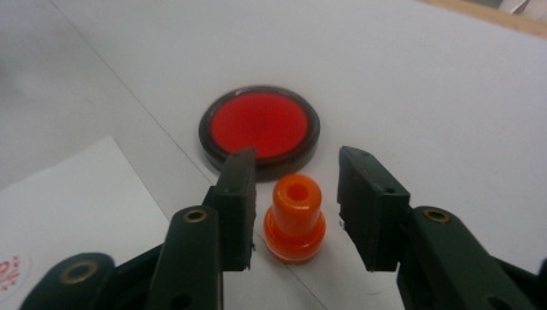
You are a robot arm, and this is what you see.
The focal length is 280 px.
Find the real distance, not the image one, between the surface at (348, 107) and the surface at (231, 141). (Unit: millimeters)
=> Around 84 mm.
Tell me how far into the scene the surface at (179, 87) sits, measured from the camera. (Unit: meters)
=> Approximately 0.207 m.
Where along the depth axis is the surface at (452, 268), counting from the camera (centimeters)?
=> Somewhere near 5.1 cm.
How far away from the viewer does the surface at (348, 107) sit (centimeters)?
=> I'd estimate 18.6 cm.
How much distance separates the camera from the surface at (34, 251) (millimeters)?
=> I'd say 126 mm.
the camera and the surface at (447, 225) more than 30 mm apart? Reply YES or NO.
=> YES
